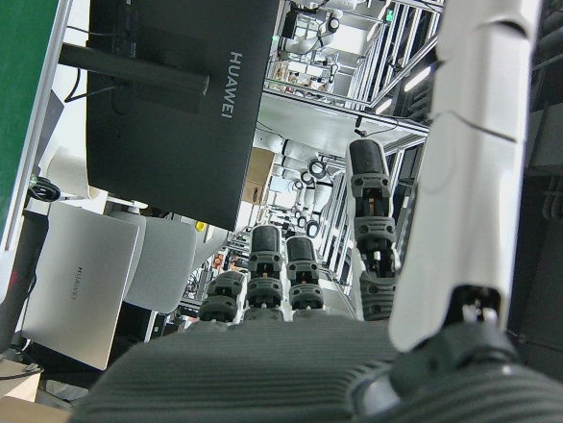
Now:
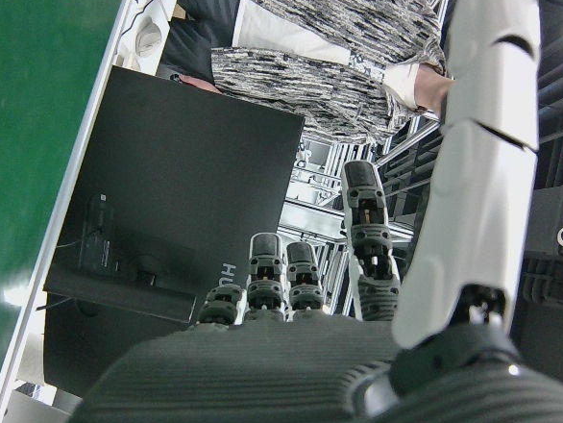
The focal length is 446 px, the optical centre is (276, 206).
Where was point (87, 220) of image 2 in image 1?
[117, 23]
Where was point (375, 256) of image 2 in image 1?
moved
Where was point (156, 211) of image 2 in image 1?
[174, 9]
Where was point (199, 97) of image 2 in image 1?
out of view
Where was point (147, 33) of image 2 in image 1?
out of view
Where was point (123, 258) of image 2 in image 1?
[148, 56]
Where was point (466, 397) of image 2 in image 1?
on the gripper
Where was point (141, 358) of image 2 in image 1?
on the gripper
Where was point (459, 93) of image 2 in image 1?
moved
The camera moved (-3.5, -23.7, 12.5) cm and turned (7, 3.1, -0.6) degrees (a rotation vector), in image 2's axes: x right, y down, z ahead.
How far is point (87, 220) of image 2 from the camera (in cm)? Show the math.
Match in image 1: (117, 23)
Lens distortion: small
Without the rotation = (117, 23) rotated by (-7, -3.1, 0.6) degrees = (98, 79)
Shift in y = 79 - 220 = -141 px
Pixels from centre = 79 - 206 = -127 px
Depth = (focal length × move down - pixels from centre × move ahead) / shift = (446 × (-23.7) - (-127) × 12.5) / (-141) = (-10570.2 - (-1587.5)) / (-141) = -8982.7 / (-141) = 63.7 cm
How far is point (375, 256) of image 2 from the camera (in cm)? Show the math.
Match in image 1: it moved, so can't triangulate
Depth by eye ≈ 19.0 cm
